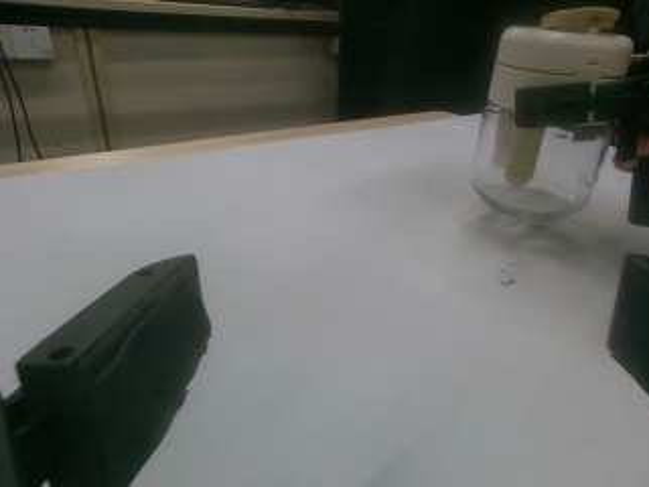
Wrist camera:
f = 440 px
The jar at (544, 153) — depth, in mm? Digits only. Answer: 269
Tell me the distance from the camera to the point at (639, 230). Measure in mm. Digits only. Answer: 349
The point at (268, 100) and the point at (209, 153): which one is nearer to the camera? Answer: point at (209, 153)
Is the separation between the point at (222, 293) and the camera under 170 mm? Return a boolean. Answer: false
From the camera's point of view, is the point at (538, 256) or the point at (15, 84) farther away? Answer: point at (15, 84)
